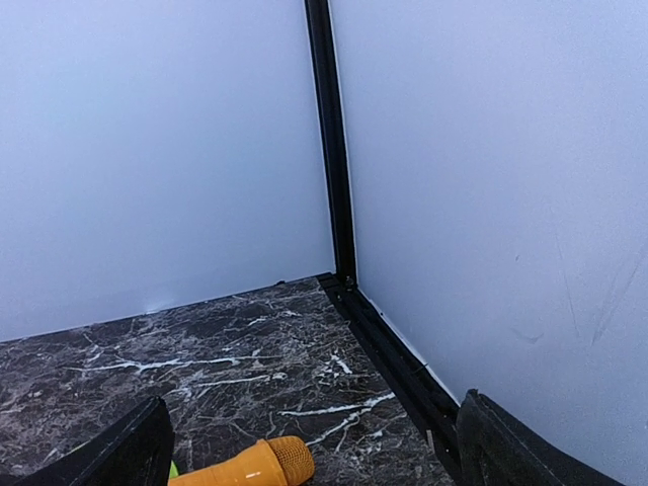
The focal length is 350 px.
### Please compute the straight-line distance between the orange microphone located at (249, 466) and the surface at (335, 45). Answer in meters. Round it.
0.55m.

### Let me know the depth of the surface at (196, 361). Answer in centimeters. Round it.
41cm.

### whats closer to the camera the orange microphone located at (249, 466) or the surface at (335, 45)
The orange microphone located at (249, 466).

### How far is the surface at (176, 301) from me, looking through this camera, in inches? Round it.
22in.

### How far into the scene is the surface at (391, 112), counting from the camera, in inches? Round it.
15in.

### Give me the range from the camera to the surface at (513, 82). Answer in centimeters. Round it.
20cm.

